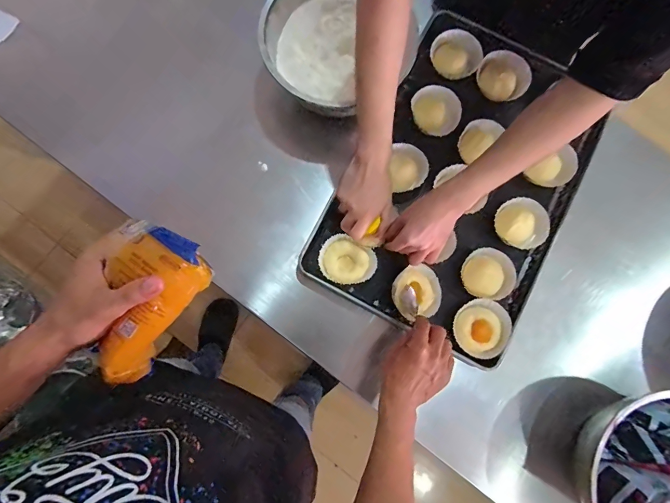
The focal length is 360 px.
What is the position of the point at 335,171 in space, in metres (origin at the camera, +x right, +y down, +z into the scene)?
(0.002, -0.157, 0.712)

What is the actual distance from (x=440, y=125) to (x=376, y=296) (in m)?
0.35

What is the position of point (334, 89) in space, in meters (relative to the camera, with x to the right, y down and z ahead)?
(-0.001, -0.309, 0.693)

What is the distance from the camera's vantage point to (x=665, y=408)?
0.58m

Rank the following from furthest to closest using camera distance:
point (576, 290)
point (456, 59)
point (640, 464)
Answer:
1. point (576, 290)
2. point (456, 59)
3. point (640, 464)

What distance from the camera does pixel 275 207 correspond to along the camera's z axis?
76.5cm

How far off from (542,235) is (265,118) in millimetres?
578

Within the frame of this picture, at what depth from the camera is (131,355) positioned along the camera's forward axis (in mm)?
345

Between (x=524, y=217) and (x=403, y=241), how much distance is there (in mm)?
247

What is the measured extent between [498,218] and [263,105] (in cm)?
50.3

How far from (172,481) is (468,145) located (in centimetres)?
67.4

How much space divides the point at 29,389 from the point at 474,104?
800 mm

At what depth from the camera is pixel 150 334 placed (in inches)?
13.65

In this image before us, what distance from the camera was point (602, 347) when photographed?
1505mm

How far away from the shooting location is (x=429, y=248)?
0.60 m

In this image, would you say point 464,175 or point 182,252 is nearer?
point 182,252

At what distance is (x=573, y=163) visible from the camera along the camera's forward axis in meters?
0.68

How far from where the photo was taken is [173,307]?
0.34 metres

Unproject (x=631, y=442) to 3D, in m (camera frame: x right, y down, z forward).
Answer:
(0.461, 0.297, 0.566)

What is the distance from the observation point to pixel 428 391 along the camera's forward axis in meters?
0.53

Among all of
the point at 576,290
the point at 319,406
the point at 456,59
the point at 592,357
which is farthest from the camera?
the point at 576,290

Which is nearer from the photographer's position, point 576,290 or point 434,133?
point 434,133
